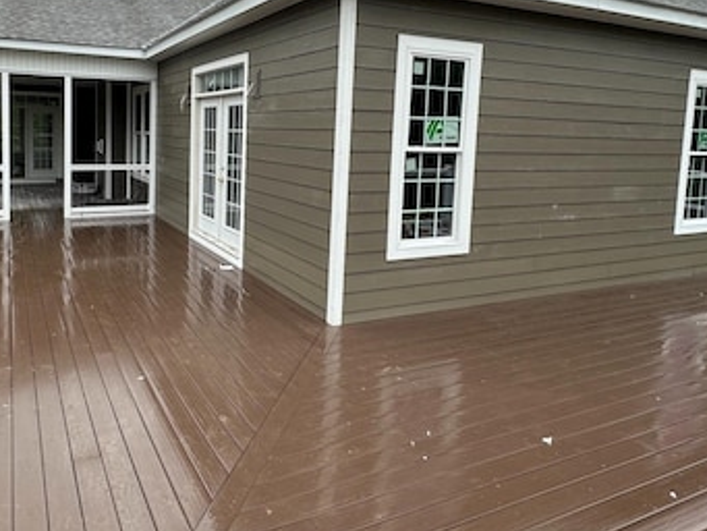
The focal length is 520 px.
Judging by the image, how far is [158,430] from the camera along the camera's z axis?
2570 mm

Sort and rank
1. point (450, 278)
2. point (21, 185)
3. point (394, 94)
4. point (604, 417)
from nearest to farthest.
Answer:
1. point (604, 417)
2. point (394, 94)
3. point (450, 278)
4. point (21, 185)

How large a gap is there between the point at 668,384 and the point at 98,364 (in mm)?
3510

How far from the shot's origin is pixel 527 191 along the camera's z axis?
5034 millimetres

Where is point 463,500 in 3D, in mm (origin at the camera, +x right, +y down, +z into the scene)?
(388, 915, 2467)

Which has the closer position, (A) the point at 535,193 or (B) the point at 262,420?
(B) the point at 262,420

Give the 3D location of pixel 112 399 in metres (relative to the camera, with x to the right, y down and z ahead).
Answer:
(-1.33, 0.73, 2.77)

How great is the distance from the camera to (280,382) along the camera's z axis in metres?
3.24

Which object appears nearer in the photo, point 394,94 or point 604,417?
point 604,417

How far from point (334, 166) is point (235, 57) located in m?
2.31

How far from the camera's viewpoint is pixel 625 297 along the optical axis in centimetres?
568

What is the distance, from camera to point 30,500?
196 centimetres

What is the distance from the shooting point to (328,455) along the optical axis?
263 centimetres

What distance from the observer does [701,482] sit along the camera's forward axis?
286cm

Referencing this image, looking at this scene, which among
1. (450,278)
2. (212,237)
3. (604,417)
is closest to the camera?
(604,417)

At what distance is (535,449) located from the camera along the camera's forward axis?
9.65 feet

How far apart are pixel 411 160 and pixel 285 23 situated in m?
1.66

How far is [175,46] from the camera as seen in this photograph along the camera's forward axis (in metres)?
6.28

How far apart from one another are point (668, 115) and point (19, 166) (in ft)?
39.5

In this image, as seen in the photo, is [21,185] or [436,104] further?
[21,185]

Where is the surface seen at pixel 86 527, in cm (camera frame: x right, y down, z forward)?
(-98, 94, 189)

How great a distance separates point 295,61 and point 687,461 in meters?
3.48

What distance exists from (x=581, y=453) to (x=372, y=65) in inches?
103
